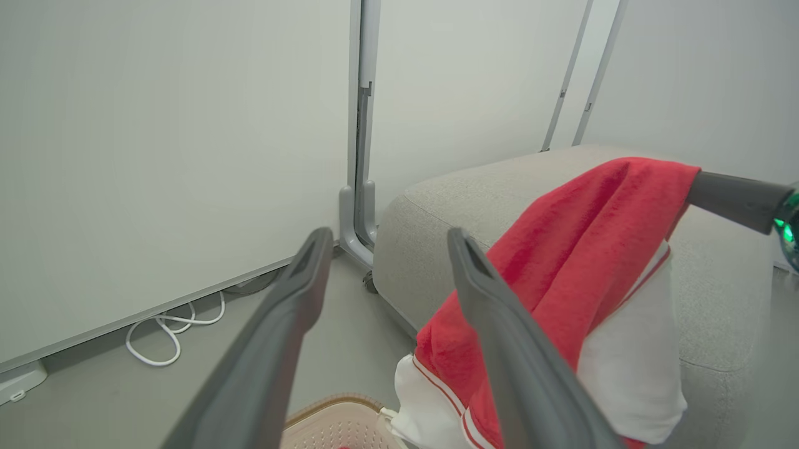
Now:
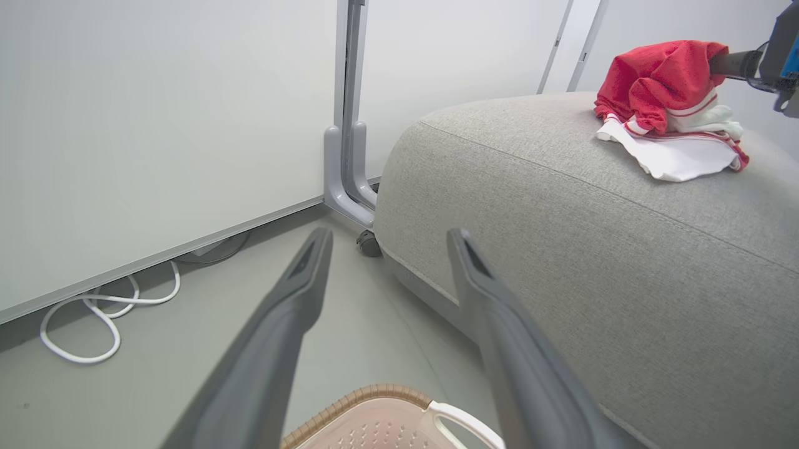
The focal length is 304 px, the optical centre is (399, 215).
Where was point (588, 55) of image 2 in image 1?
[593, 106]
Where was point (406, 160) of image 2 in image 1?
[391, 224]
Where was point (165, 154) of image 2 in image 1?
[220, 216]
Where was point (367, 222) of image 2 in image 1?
[371, 264]
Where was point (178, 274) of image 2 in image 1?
[224, 302]
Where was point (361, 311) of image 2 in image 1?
[360, 339]
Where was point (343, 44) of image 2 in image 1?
[354, 126]
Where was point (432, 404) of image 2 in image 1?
[382, 409]
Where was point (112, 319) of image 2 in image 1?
[175, 334]
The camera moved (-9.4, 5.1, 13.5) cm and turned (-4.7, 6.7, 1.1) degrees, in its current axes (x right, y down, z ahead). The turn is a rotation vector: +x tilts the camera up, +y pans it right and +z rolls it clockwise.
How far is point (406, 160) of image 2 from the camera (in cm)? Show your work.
Match in image 1: (391, 224)
Lens distortion: small
With the camera's turn undone = (391, 224) rotated by (4.7, -6.7, -1.1) degrees = (355, 199)
Shift in x = 355 - 406 = -51 px
Pixels from centre = 355 - 399 = -44 px
Depth = (focal length * move right - pixels from centre * move ahead) / shift = (304 * (-9.4) - (-44) * 13.5) / (-51) = (-2857.6 - (-594)) / (-51) = -2263.6 / (-51) = 44.4 cm
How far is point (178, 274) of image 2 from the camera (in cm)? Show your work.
Match in image 1: (224, 302)
Lens distortion: small
With the camera's turn undone = (224, 302) rotated by (4.7, -6.7, -1.1) degrees = (179, 285)
Shift in y = 285 - 274 = 11 px
Pixels from centre = 285 - 215 = 70 px
Depth = (focal length * move down - pixels from centre * move ahead) / shift = (304 * 5.1 - 70 * 13.5) / 11 = (1550.4 - 945) / 11 = 605.4 / 11 = 55.0 cm
